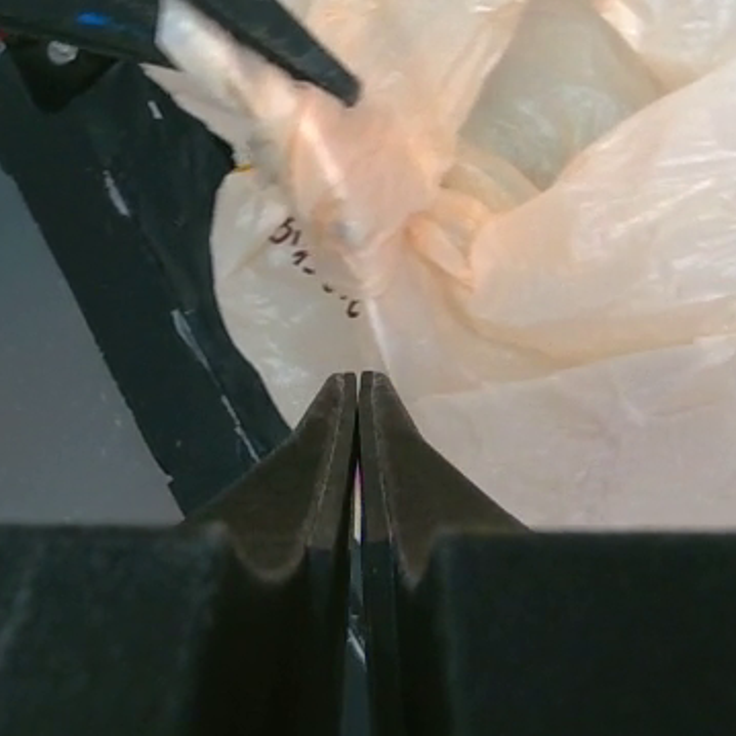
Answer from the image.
- how far left-right is the bag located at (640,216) relative to the hand
Measure in millimeters. Answer in a sentence.
- The off-center distance of the bag from the gripper centerline is 55 mm to the right.
- How much distance separates the camera from the bag in millimeters? Answer in a sentence.
- The bag is at a depth of 156 mm.
